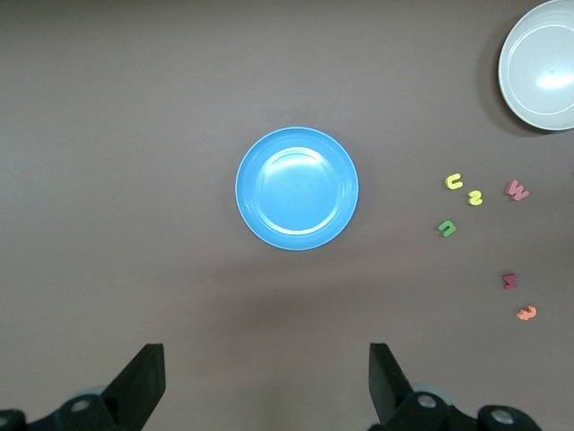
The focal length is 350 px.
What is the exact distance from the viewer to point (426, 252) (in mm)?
599

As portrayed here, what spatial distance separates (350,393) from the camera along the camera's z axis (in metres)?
0.627

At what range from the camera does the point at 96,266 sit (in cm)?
59.4

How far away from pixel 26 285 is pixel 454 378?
30.53 inches

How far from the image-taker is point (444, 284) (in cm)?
60.6

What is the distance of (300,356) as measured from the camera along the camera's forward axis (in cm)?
61.7

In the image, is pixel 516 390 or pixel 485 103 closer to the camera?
pixel 485 103

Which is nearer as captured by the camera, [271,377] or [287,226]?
[287,226]

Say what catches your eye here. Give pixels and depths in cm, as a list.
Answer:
- blue plate [296,189]: 57.6 cm

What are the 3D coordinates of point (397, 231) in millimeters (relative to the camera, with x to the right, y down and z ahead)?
(185, 20, 594)

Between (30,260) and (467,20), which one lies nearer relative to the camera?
(467,20)

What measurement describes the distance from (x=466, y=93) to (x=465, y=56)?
6.0 centimetres

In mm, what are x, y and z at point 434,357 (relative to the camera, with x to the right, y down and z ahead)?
(260, 249, 621)

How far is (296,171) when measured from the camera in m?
0.573

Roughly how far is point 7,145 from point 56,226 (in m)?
0.153

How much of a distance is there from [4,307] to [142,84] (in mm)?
453

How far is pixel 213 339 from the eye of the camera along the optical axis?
0.612 metres

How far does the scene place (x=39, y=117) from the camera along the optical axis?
1.851 feet
